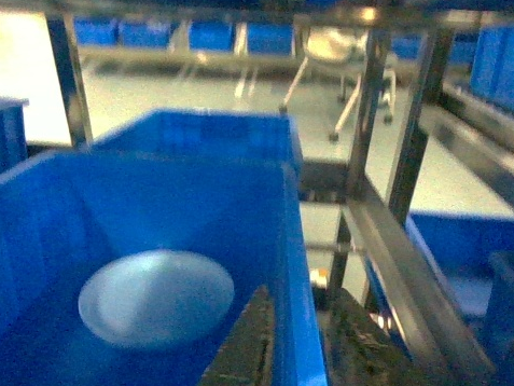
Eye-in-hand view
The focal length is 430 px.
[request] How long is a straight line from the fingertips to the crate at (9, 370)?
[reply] approximately 44 cm
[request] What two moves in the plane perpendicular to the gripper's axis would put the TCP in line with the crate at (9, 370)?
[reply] left 26 cm / down 29 cm
